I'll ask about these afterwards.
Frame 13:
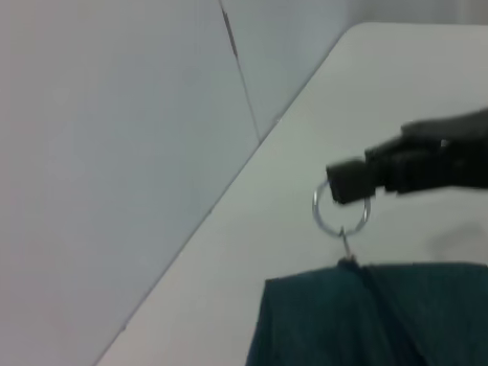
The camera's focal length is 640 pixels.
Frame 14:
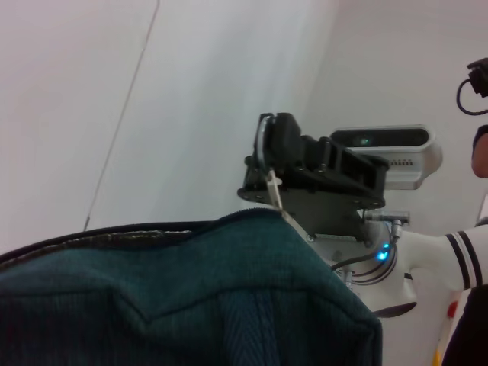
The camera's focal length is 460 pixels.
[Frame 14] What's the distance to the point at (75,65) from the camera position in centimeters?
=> 51.4 centimeters.
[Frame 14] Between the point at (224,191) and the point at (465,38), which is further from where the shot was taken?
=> The point at (465,38).
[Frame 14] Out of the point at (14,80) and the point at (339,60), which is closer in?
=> The point at (14,80).
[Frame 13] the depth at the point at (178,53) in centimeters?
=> 49.7 centimeters.
